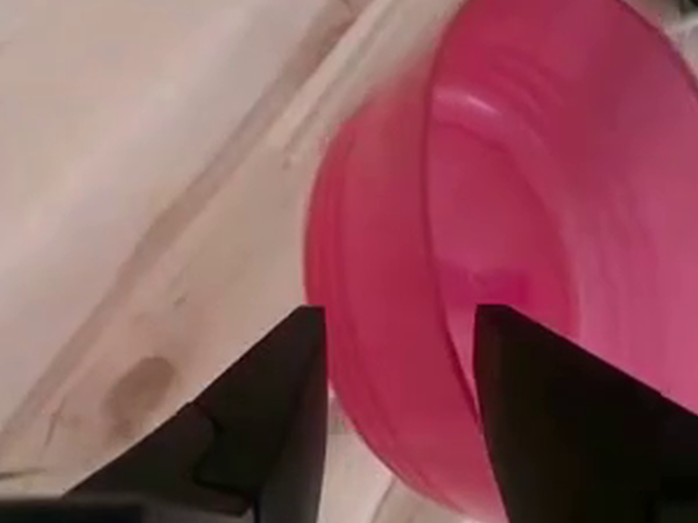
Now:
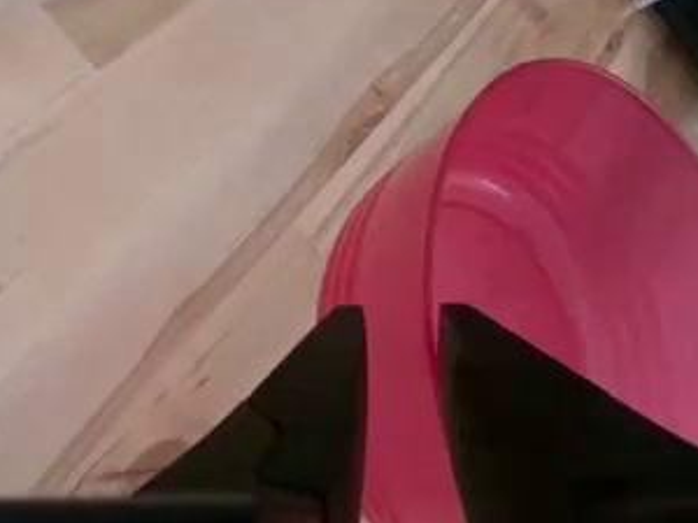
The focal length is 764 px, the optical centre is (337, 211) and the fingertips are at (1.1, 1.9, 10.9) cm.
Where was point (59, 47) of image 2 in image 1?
out of view
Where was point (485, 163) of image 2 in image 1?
[467, 78]
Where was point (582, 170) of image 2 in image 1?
[565, 79]
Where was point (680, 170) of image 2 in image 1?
[666, 75]
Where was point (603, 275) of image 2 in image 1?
[588, 185]
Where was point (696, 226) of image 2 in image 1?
[680, 130]
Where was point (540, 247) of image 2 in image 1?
[526, 163]
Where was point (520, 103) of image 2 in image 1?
[501, 13]
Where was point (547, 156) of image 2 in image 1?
[530, 67]
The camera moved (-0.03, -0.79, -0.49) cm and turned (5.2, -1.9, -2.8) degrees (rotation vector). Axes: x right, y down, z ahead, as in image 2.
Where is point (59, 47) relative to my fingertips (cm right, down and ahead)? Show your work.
In image 1: out of view, so can't triangulate
Depth ≈ 27.2 cm
Right of the camera = (x − centre x) × depth ÷ focal length = (59 − 337) × 27.2 ÷ 764 = -9.9 cm
Down from the camera = (y − centre y) × depth ÷ focal length = (47 − 211) × 27.2 ÷ 764 = -5.8 cm
Offset = (right, down, depth) − fingertips = (-9.9, -5.8, 27.2) − (1.1, 1.9, 10.9) = (-11.0, -7.7, 16.3) cm
Between the fingers? no
